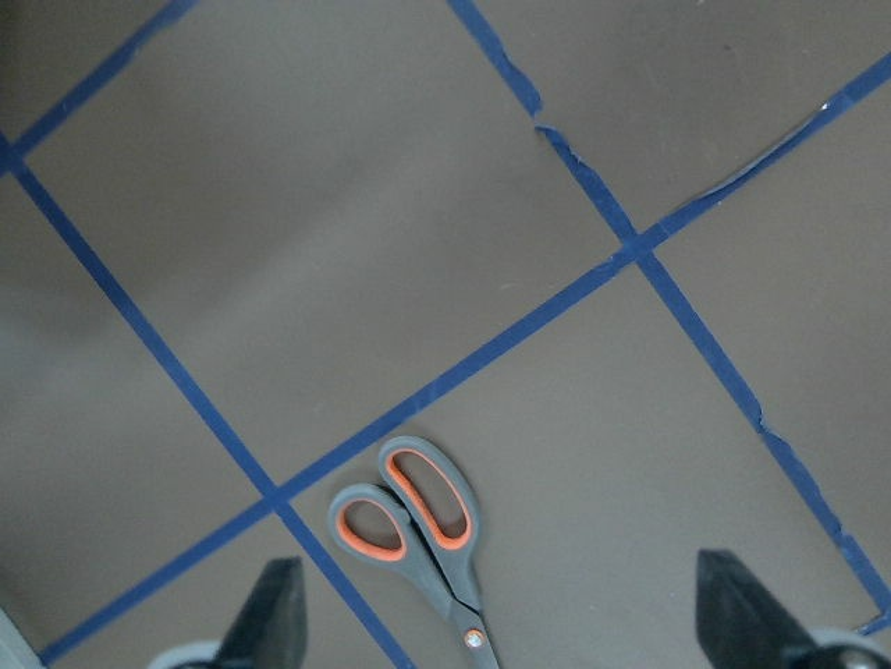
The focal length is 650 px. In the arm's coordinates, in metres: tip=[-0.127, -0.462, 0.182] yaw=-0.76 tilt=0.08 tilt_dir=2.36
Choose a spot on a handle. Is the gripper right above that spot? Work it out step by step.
Handle: at (453, 551)
Where the gripper would land: (501, 409)
Error right in the picture ≈ -0.027 m
Error up in the picture ≈ -0.076 m
Picture right, in the arm's axes = (cos(yaw), sin(yaw)) = (cos(-0.76), sin(-0.76)) = (0.725, -0.689)
Picture up, in the arm's axes = (-sin(yaw), cos(yaw)) = (0.689, 0.725)
Move = error right × picture right + error up × picture up = -0.027 × (0.725, -0.689) + (-0.076) × (0.689, 0.725) = (-0.072, -0.036) m
Target = tip + move = (-0.127, -0.462) + (-0.072, -0.036) = (-0.199, -0.498) m
Length of the move = √((-0.072)² + (-0.036)²) = 0.080 m
Lined up (within 0.02 m)? 0.080 ≥ 0.02, so no
